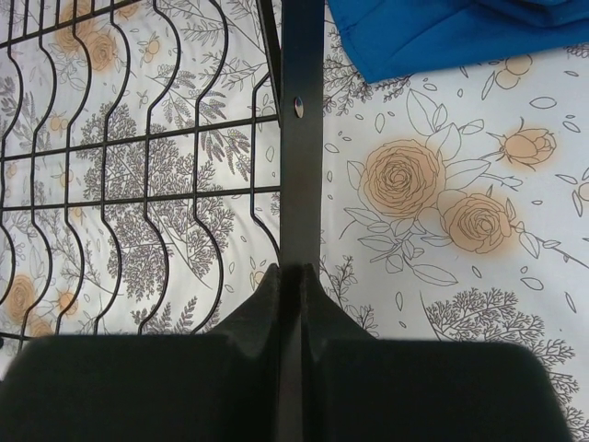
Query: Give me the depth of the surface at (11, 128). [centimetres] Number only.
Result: 30.3
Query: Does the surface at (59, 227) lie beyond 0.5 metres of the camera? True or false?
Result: False.
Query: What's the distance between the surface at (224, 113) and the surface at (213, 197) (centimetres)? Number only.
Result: 5.2
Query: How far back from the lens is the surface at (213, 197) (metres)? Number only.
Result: 0.220
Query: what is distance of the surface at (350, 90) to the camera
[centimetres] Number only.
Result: 19.1
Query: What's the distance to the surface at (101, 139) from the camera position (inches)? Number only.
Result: 10.3
